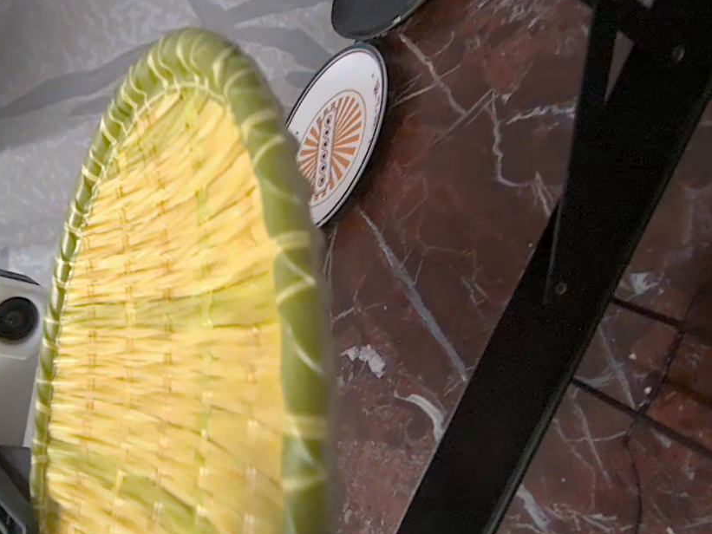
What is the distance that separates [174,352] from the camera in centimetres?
14.2

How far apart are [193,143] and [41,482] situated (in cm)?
13.4

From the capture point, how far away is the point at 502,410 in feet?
0.899

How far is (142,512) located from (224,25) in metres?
0.568

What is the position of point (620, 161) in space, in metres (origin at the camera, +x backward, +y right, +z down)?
(-0.263, 0.102, -0.040)

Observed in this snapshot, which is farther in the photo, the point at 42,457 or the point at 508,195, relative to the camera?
the point at 508,195

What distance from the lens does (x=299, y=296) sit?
0.258ft

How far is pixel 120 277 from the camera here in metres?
0.168

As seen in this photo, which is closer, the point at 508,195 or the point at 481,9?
the point at 508,195

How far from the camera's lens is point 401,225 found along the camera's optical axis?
45.4cm

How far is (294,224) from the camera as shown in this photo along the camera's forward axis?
3.30 inches

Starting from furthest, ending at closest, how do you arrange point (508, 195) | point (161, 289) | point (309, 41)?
point (309, 41) → point (508, 195) → point (161, 289)

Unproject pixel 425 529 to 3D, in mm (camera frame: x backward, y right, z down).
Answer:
(-273, 28, 108)

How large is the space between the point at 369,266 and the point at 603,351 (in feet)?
0.645

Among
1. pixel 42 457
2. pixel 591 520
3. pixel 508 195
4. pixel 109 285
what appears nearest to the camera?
pixel 109 285

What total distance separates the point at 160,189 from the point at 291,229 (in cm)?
8.4

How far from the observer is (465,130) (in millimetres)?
432

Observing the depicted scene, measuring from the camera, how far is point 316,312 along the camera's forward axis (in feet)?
0.256

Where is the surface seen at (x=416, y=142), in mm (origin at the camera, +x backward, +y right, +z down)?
(-472, 42, -91)

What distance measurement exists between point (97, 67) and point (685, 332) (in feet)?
1.754

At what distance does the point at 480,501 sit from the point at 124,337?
187mm

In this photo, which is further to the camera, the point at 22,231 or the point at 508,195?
the point at 22,231

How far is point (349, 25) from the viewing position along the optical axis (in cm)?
58.4
